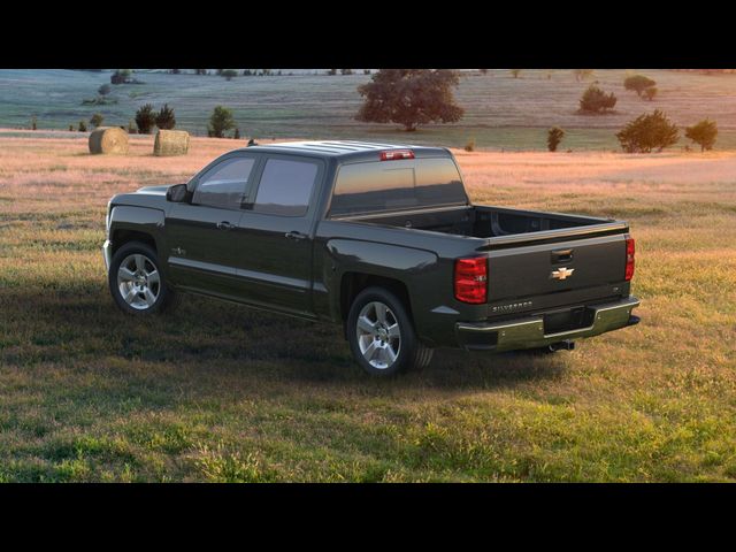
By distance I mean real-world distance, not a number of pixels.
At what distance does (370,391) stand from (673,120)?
66180 mm

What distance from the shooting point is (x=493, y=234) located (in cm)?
1128

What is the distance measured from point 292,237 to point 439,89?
64.3 m

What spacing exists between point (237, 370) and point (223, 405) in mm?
1129

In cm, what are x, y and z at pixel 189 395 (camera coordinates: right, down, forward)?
(-134, 89, 911)

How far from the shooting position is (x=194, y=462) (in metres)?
7.46

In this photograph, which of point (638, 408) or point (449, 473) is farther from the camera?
point (638, 408)

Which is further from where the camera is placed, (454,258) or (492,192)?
(492,192)

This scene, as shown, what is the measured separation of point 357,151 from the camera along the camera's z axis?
34.8 ft

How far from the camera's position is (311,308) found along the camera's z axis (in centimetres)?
1047

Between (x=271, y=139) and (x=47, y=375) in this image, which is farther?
(x=271, y=139)

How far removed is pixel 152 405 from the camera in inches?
348

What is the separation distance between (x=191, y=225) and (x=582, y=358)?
3849 millimetres

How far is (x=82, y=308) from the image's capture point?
1249cm

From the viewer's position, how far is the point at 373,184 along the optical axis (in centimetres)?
1069

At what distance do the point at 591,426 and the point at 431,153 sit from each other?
3.64 metres

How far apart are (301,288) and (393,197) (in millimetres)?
1216

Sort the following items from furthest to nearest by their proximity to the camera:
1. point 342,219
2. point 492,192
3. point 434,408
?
point 492,192
point 342,219
point 434,408

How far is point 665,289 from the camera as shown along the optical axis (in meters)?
14.3

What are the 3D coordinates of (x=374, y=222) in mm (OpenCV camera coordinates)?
(56, -470, 10703)

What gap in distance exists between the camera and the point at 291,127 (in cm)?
7325

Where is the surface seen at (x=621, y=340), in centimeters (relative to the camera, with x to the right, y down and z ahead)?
(235, 60, 1130)

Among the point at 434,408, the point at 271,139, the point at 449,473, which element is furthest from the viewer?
the point at 271,139
